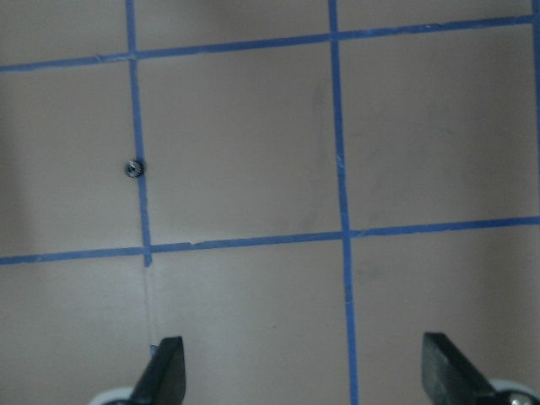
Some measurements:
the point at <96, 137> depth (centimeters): 48.0
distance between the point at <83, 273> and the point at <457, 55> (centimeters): 52.6
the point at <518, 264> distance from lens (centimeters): 47.6
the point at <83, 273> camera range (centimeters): 49.2
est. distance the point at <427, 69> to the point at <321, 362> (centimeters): 37.9
